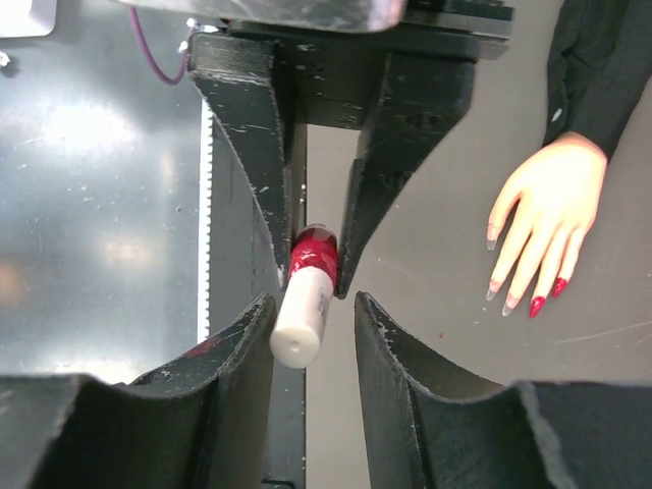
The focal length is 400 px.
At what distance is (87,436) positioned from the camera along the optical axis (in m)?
0.034

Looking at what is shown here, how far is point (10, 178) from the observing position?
0.525m

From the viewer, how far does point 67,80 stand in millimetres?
518

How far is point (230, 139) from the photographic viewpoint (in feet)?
0.401

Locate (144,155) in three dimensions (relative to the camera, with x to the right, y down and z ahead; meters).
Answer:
(-0.226, -0.115, 0.493)

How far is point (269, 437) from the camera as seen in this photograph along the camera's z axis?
1.470 feet

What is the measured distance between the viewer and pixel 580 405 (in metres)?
0.033

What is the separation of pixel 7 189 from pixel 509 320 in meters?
0.643

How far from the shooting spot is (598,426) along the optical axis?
3.2 centimetres

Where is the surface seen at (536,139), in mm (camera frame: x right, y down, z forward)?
(222, -115, 418)

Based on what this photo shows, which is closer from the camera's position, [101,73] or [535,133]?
[535,133]

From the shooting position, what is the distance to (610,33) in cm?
37.5

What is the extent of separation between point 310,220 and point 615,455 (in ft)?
1.411

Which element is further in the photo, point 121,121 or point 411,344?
point 121,121

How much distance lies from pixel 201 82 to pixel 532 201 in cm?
36.7

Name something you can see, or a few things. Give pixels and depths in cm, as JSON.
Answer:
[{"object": "nails", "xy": [535, 306], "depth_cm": 39.3}, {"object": "table", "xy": [428, 255], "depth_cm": 43.1}]

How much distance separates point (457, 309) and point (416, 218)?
10.6cm

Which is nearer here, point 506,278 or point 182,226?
point 506,278
